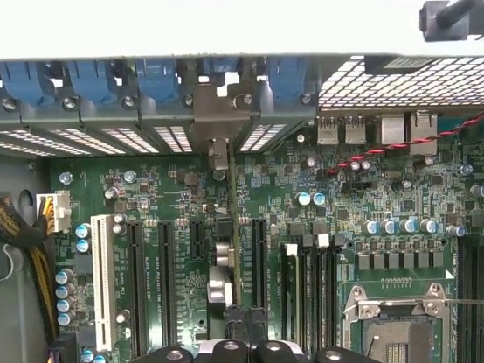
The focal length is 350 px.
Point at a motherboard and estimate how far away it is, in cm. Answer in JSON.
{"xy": [345, 255], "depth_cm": 23.3}
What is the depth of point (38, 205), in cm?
20.0
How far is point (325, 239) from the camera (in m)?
0.214
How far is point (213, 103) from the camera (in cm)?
11.8
